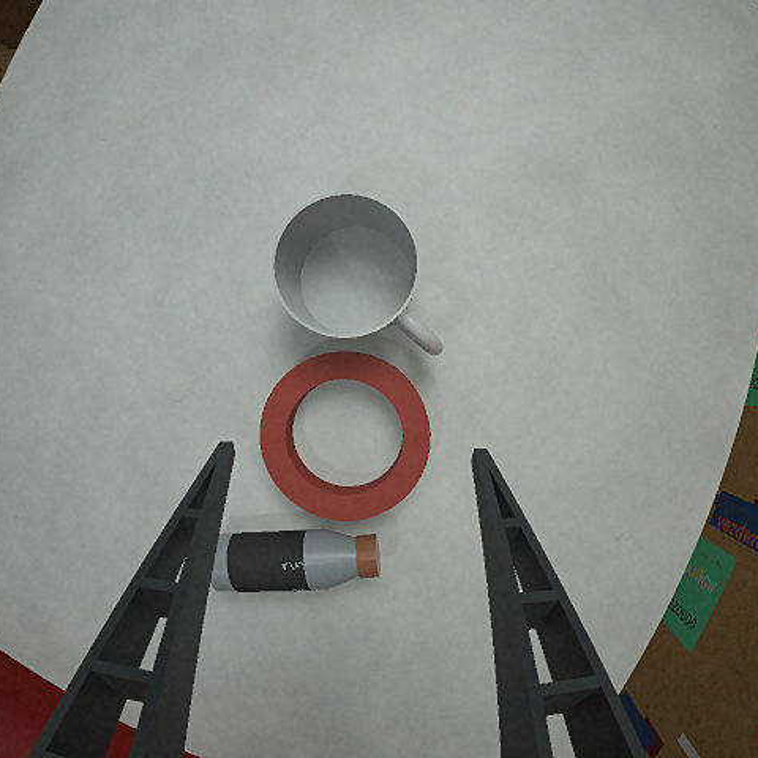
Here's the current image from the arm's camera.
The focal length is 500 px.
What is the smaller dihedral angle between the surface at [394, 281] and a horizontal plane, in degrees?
0
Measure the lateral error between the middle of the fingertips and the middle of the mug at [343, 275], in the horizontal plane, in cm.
7.7
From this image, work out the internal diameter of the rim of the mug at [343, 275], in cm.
7.9
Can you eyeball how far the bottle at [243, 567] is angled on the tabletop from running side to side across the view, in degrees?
7
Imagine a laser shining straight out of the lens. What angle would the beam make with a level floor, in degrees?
86
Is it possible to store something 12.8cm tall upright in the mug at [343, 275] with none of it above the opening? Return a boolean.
false
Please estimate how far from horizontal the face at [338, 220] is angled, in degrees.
87
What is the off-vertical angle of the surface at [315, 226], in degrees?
2
